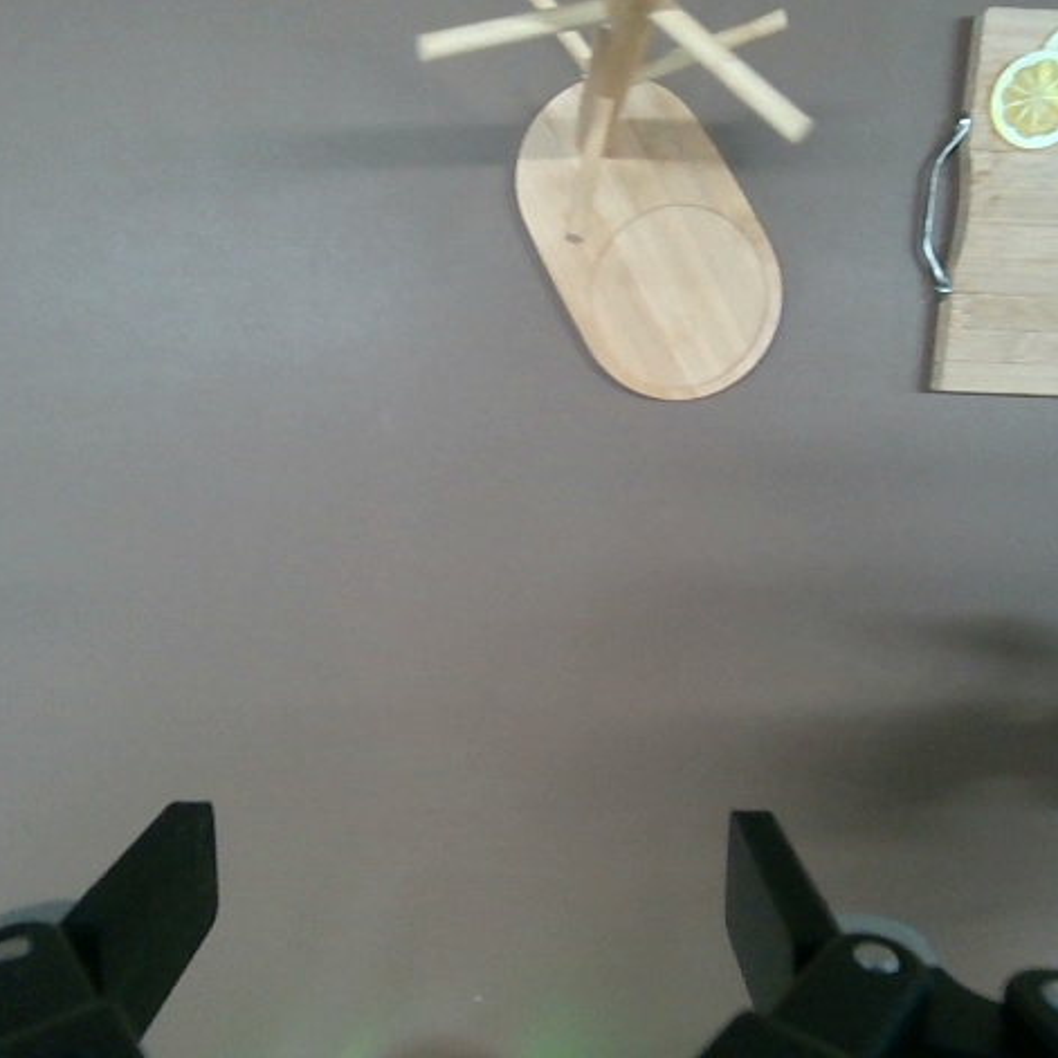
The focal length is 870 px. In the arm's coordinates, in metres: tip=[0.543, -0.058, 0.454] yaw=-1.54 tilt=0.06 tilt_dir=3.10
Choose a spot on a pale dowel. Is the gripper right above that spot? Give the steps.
Pale dowel: pixel (544, 23)
Where the gripper would land: (516, 518)
Gap right in the image ≈ 0.021 m
Gap up in the image ≈ 0.230 m
Image right, in the arm's axes = (cos(yaw), sin(yaw)) = (cos(-1.54), sin(-1.54)) = (0.031, -1.000)
Image up, in the arm's axes = (-sin(yaw), cos(yaw)) = (1.000, 0.031)
Move = gap right · image right + gap up · image up = 0.021 · (0.031, -1.000) + 0.230 · (1.000, 0.031) = (0.231, -0.014) m
Goal = tip + move = (0.543, -0.058) + (0.231, -0.014) = (0.774, -0.072) m
Length of the move = √(0.231² + (-0.014)²) = 0.231 m
Lined up (within 0.02 m)? 0.231 ≥ 0.02, so no
